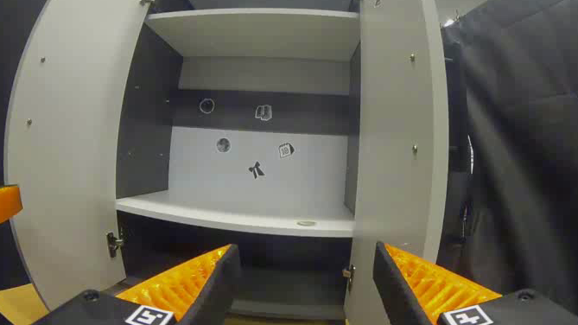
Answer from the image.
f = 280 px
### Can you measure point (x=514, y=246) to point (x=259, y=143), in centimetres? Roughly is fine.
99cm

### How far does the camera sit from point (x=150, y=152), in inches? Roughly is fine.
24in

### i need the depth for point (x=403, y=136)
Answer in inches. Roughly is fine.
10in

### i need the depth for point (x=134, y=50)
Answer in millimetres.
465mm

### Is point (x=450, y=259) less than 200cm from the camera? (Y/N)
Y

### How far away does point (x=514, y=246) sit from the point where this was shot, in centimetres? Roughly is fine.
72cm

